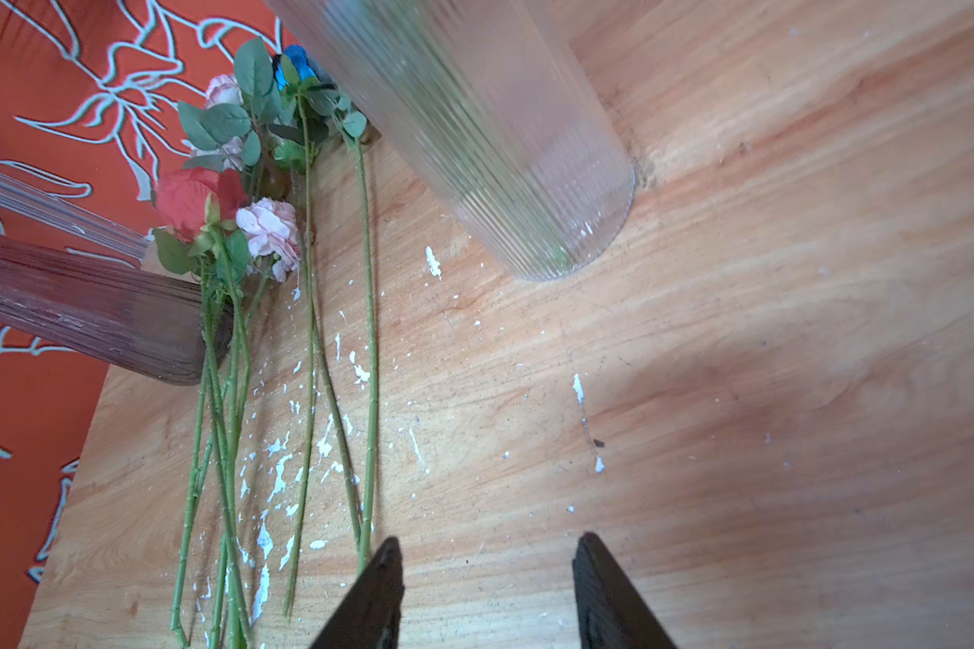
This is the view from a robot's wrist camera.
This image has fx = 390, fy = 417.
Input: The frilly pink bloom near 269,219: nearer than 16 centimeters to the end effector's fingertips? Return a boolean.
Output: False
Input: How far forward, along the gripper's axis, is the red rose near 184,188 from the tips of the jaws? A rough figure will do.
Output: Roughly 30 centimeters ahead of the tips.
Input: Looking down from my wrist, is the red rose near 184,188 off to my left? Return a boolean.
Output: True
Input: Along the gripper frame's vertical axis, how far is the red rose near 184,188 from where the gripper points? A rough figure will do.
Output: Move 4 centimeters up.
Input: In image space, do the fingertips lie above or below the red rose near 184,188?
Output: In the photo, the fingertips are below the red rose near 184,188.
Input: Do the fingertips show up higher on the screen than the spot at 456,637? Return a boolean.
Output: True.
